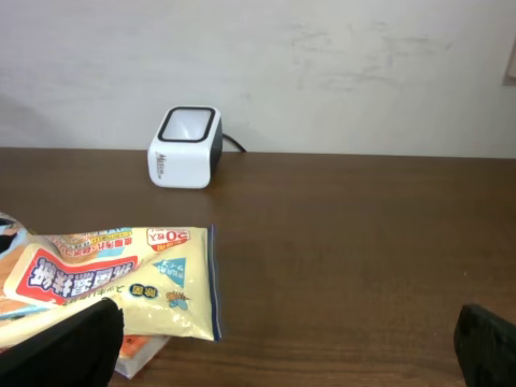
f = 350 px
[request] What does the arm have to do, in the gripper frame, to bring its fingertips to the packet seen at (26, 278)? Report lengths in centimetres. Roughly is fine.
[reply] 19 left, then 9 down, then 13 forward
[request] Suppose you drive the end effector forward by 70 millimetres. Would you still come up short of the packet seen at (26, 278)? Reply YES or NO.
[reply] YES.
